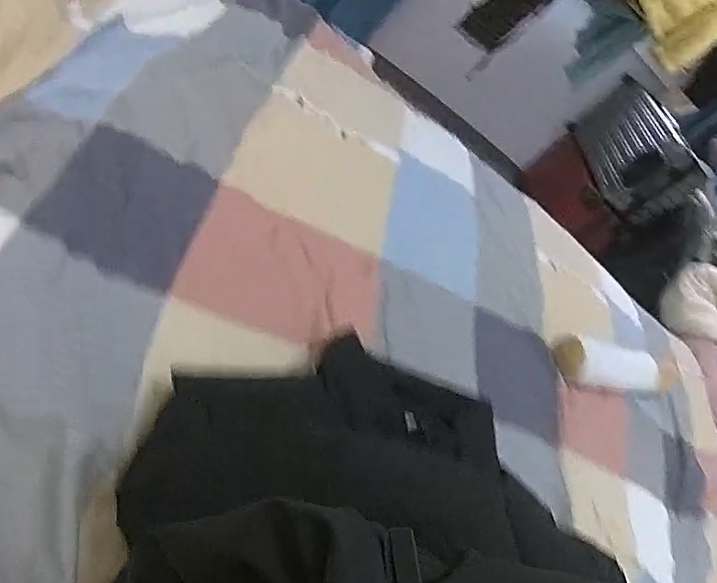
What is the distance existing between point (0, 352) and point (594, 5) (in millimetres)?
2081

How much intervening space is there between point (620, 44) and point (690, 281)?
965 millimetres

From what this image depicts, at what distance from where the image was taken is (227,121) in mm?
716

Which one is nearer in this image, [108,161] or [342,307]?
[108,161]

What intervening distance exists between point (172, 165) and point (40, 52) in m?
0.238

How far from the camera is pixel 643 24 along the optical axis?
5.208 feet

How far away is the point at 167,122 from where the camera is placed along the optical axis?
65.1cm

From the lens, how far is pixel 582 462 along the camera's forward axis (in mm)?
797

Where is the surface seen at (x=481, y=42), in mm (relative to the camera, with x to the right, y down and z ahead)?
(348, -743, 1528)

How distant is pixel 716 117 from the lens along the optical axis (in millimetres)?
2109

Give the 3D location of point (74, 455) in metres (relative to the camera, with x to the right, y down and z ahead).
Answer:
(-0.220, 0.118, 0.385)

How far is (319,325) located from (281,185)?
0.204 meters

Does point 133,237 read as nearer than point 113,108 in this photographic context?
Yes

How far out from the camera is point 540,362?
84.6 centimetres

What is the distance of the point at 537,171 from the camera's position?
2576 millimetres

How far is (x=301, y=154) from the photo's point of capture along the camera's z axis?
77.7cm

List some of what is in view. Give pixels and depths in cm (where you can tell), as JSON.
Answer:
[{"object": "black garment", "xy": [340, 456]}, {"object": "quilt", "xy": [28, 235], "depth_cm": 45.8}]

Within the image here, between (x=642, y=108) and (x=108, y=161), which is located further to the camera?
(x=642, y=108)
